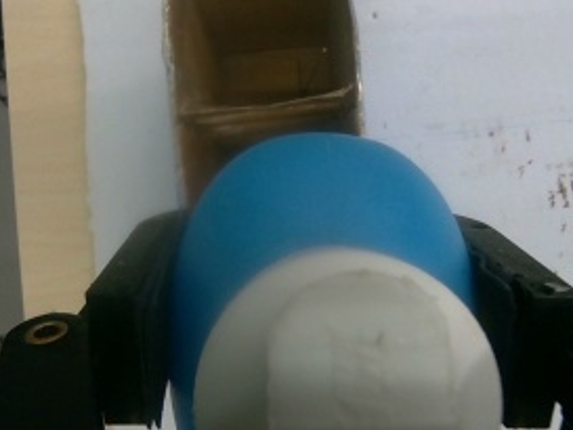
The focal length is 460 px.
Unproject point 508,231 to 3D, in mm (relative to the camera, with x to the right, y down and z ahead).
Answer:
(197, 15, 414)

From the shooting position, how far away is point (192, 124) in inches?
10.92

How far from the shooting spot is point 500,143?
0.414 meters

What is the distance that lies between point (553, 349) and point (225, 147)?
0.298 m

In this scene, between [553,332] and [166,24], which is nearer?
[553,332]

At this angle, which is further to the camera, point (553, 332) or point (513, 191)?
point (513, 191)

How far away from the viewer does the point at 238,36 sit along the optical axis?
0.375 m

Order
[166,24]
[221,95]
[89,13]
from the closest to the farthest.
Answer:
1. [166,24]
2. [221,95]
3. [89,13]

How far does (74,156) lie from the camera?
43.9 cm

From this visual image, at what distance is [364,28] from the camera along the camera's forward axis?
0.418 metres

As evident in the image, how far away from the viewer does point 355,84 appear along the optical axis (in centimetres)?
25.1

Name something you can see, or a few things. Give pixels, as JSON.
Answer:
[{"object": "white cap", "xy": [345, 370]}]

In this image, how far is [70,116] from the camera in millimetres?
440

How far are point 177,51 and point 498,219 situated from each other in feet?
1.015

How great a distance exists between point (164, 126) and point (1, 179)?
915mm

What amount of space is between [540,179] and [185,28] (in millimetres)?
328

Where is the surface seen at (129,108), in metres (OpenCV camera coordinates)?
(-0.151, -0.102, 0.428)

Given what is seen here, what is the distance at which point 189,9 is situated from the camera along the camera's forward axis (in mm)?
294
